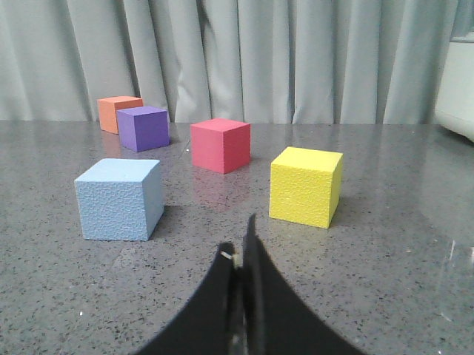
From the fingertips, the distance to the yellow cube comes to 23.8 centimetres.
